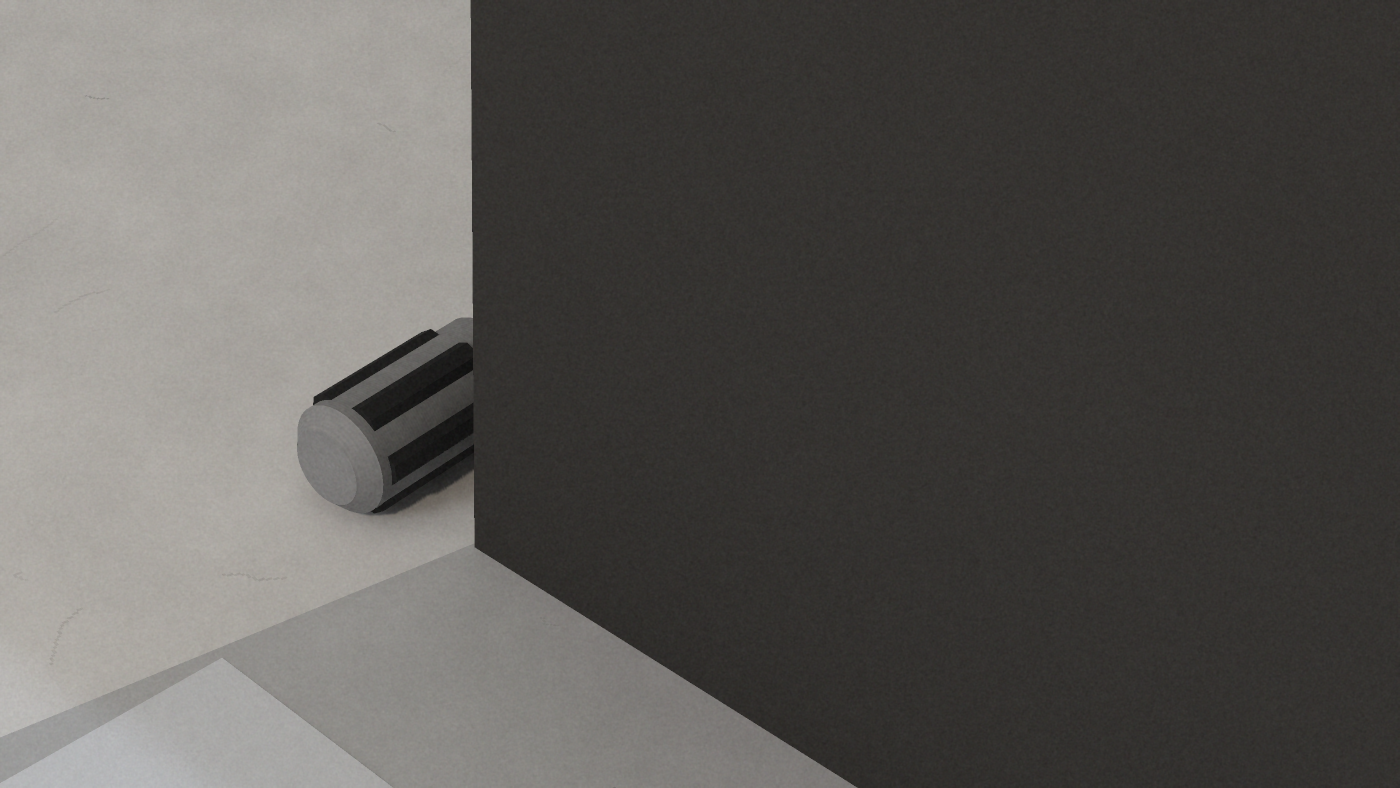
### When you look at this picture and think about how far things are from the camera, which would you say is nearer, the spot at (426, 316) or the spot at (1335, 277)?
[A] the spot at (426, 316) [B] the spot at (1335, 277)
B

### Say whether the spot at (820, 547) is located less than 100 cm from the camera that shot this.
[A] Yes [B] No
A

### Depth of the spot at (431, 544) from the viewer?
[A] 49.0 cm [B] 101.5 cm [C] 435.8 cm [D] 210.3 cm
A

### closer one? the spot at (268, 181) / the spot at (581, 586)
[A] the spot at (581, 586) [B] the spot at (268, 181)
A

